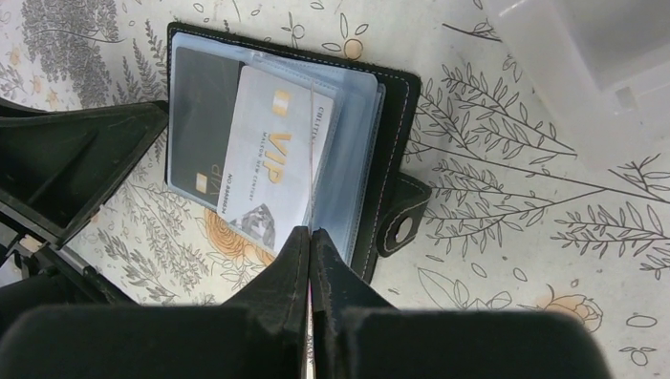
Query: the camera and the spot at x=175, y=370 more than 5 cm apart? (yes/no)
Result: no
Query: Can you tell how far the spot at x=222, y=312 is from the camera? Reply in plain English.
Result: Roughly 3.3 cm from the viewpoint.
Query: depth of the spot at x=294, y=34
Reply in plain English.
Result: Close to 19.7 cm.
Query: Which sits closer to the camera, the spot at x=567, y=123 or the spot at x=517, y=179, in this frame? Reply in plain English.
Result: The spot at x=567, y=123 is nearer the lens.
